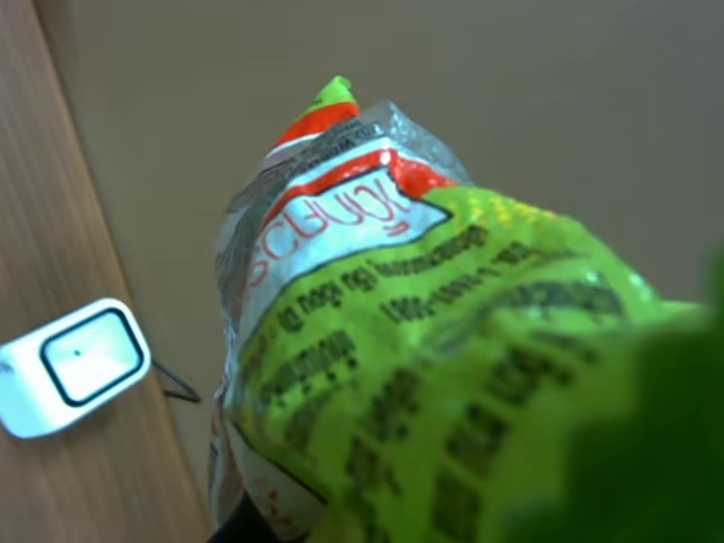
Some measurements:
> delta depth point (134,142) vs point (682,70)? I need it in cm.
19.4
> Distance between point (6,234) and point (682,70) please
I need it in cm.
59.5
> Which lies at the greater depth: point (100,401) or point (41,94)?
point (41,94)
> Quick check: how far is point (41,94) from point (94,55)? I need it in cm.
7.6
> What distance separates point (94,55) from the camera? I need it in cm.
53.2
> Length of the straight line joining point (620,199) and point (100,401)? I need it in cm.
47.7
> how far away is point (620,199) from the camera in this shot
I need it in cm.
37.3
